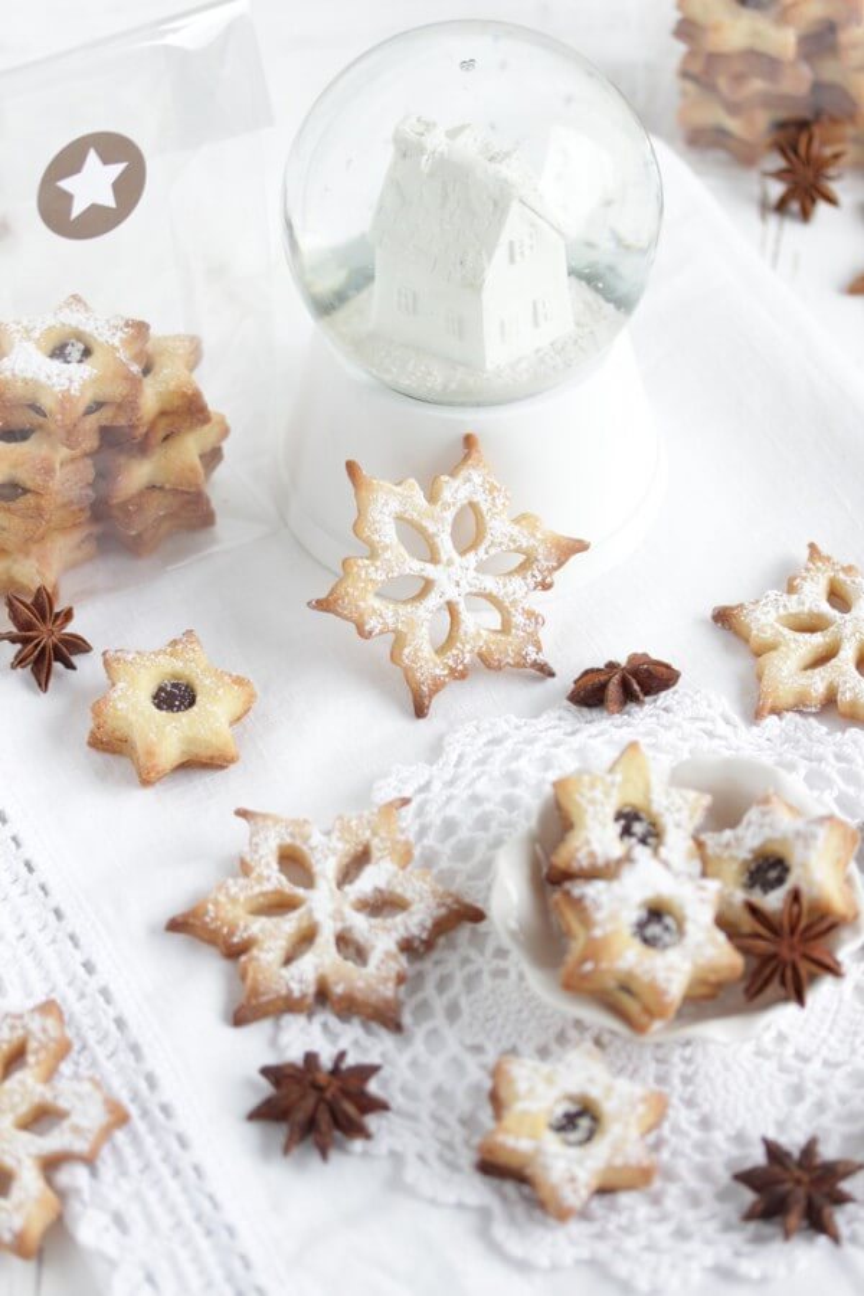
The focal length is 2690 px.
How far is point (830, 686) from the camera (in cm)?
63.9
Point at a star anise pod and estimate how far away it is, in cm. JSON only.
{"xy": [320, 1100], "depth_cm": 57.0}
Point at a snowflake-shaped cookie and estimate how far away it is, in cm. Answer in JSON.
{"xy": [324, 916], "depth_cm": 59.5}
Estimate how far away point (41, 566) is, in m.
0.66
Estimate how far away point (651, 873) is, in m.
0.56
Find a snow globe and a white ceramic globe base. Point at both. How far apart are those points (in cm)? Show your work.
Snow globe: pixel (474, 281), depth ≈ 62.7 cm
White ceramic globe base: pixel (522, 447), depth ≈ 65.2 cm
Gap in the image plane ≈ 3.9 cm
Depth gap = 65.2 − 62.7 = 2.5 cm
Distance = √(gap in the image plane² + depth gap²) = √(3.9² + 2.5²) = 4.6 cm
